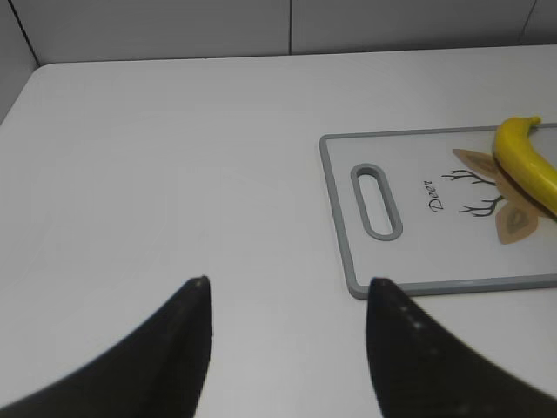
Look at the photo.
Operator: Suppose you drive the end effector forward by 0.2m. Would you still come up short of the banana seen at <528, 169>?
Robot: Yes.
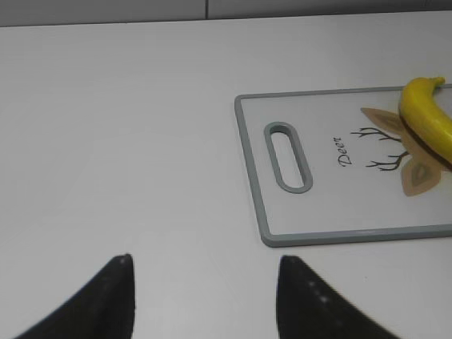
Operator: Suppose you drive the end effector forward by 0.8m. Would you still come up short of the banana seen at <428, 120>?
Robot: No.
